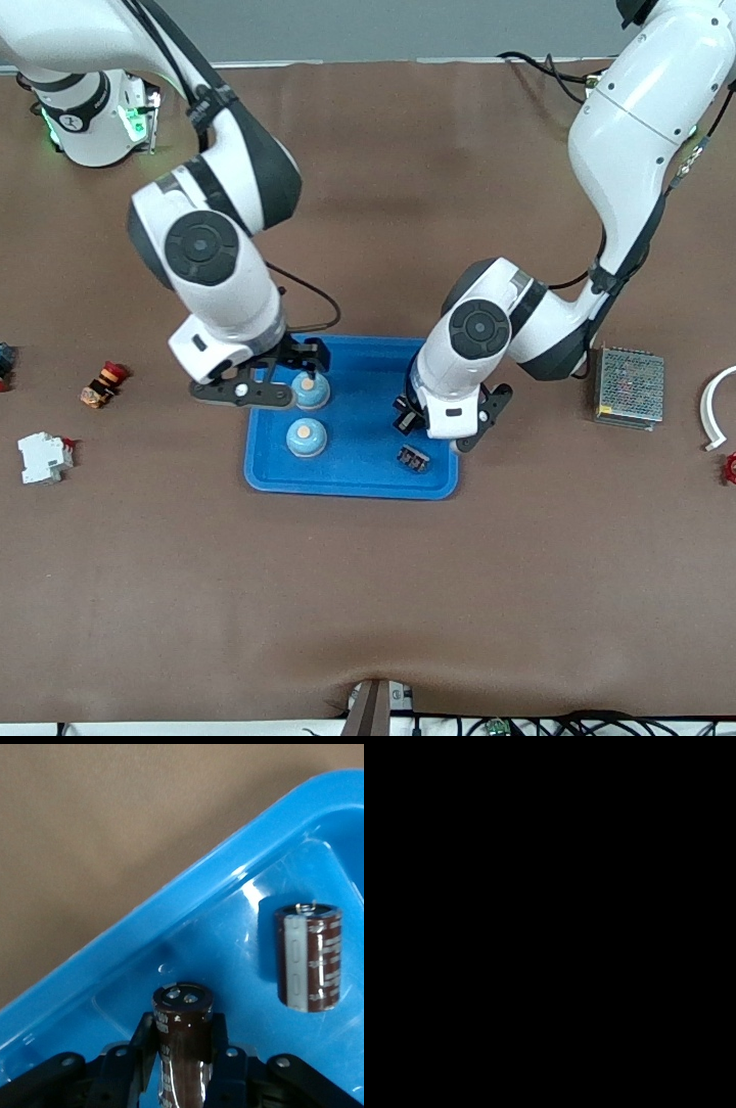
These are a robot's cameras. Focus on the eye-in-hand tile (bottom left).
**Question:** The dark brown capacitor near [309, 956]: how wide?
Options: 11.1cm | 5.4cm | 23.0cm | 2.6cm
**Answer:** 2.6cm

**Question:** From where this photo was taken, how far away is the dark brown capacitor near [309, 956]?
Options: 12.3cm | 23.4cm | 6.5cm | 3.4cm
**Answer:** 12.3cm

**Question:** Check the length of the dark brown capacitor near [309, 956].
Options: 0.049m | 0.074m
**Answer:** 0.049m

